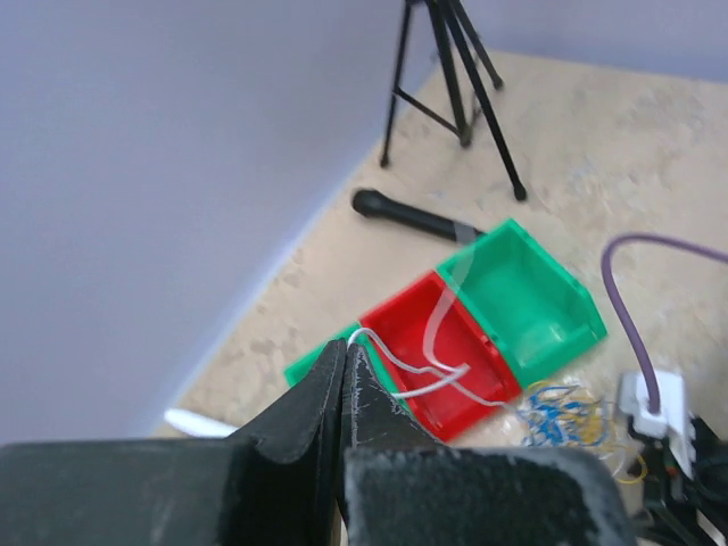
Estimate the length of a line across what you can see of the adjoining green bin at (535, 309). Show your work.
Physical span ≈ 18.5 cm
Edges: (480, 237), (570, 360)
Apparent span = √((570 - 480)² + (360 - 237)²) = 152 px
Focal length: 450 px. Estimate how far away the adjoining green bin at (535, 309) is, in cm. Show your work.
Depth = focal length × physical span / apparent span = 450 × 18.5 / 152 = 54.8 cm
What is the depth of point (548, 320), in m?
0.574
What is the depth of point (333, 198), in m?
0.811
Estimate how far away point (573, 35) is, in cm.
75.3
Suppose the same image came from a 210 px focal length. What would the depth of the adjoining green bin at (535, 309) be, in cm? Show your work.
Depth = focal length × physical span / apparent span = 210 × 18.5 / 152 = 25.6 cm
